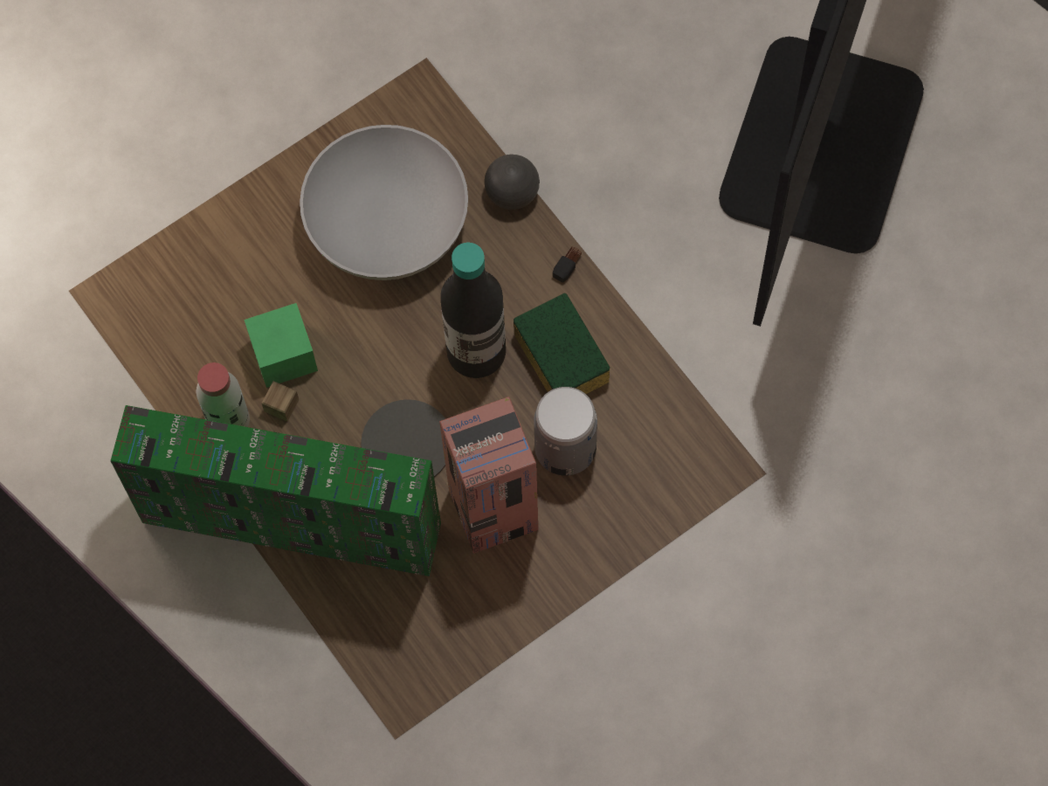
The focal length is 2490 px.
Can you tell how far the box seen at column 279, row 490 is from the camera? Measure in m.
2.26
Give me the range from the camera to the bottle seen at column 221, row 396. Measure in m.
2.39
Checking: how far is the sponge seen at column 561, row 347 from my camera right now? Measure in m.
2.47
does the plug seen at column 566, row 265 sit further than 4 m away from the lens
No
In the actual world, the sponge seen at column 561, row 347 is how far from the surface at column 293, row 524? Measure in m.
0.33
